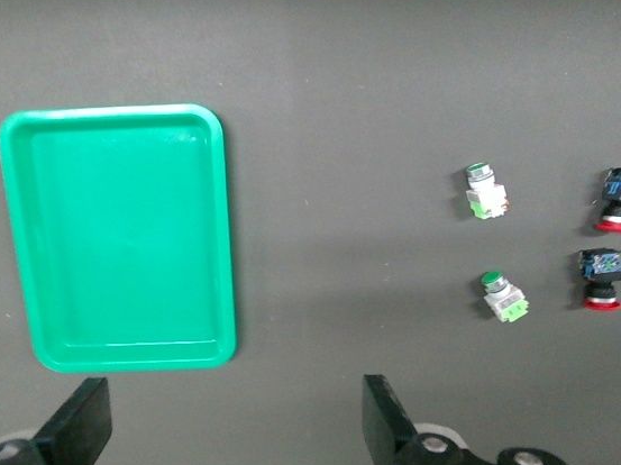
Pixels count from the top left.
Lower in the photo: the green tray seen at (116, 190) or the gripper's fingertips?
The gripper's fingertips
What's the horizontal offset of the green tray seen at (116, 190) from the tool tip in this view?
Left by 17.7 cm
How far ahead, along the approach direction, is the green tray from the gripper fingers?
About 38.9 cm
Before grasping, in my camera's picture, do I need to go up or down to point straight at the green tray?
Up
